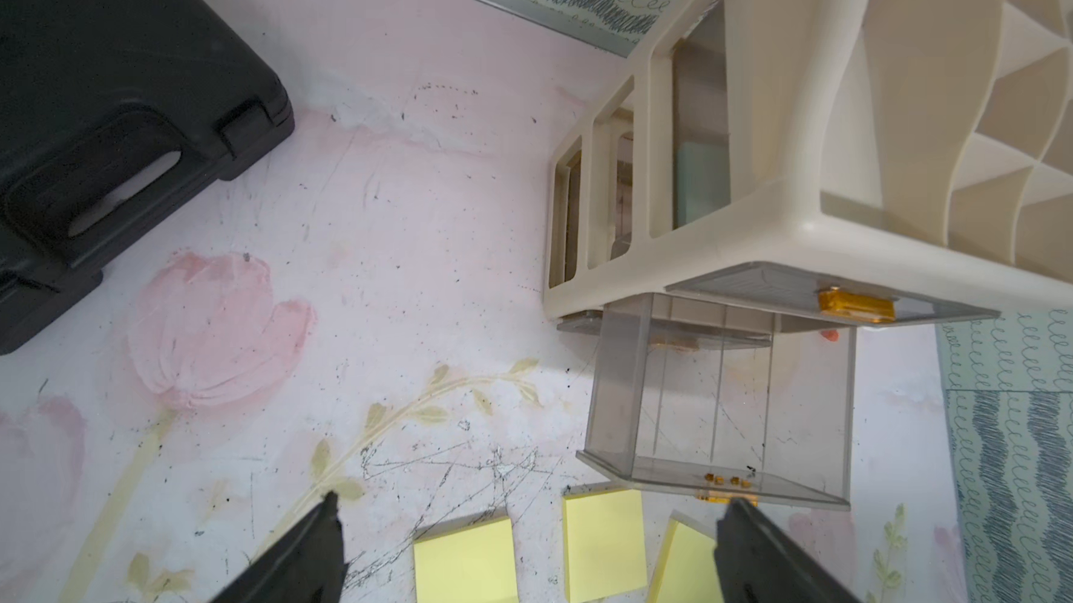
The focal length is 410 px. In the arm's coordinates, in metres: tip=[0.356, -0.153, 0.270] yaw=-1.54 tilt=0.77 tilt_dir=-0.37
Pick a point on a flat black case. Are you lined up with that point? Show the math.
Flat black case: at (86, 117)
Going straight down, the gripper lands at: (420, 434)
Offset right in the picture: about -0.203 m
Offset up in the picture: about 0.174 m
Picture right, in the arm's axes = (cos(yaw), sin(yaw)) = (cos(-1.54), sin(-1.54)) = (0.031, -1.000)
Picture up, in the arm's axes = (-sin(yaw), cos(yaw)) = (1.000, 0.031)
Move = offset right * picture right + offset up * picture up = -0.203 * (0.031, -1.000) + 0.174 * (1.000, 0.031) = (0.168, 0.208) m
Goal = tip + move = (0.356, -0.153) + (0.168, 0.208) = (0.524, 0.055) m
Length of the move = sqrt(0.168^2 + 0.208^2) = 0.267 m
Lined up (within 0.02 m)? 0.267 >= 0.02, so no
